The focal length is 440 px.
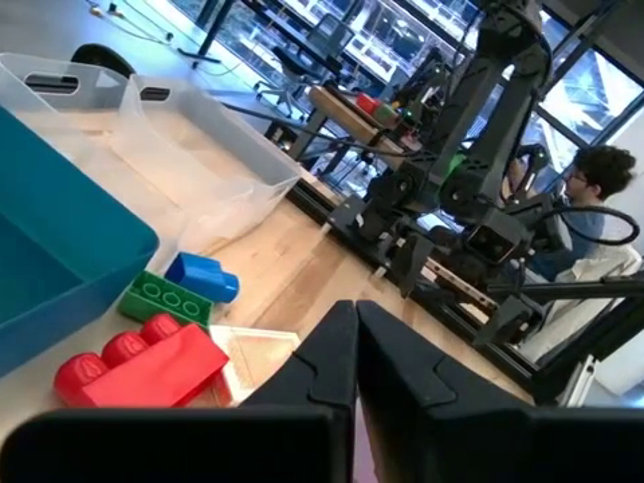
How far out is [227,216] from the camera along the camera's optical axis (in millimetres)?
436

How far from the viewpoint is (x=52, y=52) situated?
8.556 feet

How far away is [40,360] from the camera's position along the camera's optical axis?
25.2cm

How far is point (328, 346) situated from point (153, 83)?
20.42 inches

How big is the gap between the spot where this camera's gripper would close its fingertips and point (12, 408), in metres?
0.22

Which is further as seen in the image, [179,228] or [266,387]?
[179,228]

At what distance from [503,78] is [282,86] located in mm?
4194

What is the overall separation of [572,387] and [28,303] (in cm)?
66.5

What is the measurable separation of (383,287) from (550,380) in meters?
0.29

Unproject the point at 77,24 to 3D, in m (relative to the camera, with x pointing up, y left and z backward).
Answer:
(1.622, 1.835, -3.226)

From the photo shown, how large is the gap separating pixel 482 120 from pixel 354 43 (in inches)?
155.46

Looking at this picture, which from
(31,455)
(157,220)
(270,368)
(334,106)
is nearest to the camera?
(31,455)

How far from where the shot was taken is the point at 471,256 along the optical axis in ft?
1.62

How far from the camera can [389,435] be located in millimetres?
74

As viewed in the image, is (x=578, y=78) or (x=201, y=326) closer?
(x=201, y=326)

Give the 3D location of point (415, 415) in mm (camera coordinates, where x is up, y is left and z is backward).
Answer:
(-25, -13, -61)

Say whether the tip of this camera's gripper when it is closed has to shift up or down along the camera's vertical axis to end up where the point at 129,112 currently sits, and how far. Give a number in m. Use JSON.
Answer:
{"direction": "up", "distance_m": 0.158}

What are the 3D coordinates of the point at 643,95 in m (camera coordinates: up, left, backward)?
(1.293, -2.853, -3.848)

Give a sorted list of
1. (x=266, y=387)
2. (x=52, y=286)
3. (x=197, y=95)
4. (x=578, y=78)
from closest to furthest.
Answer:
(x=266, y=387)
(x=52, y=286)
(x=197, y=95)
(x=578, y=78)

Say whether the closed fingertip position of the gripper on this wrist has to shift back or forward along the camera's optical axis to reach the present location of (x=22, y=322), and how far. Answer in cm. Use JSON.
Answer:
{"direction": "forward", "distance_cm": 8.5}

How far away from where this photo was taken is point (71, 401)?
22.6cm

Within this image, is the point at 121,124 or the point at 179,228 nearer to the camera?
the point at 179,228

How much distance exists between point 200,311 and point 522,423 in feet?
1.07

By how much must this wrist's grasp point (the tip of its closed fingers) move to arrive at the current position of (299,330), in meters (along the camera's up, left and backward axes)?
(-0.069, 0.032, -0.325)

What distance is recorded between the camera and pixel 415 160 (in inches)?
24.95

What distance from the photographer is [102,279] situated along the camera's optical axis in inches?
9.54

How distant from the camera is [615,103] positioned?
3955 millimetres
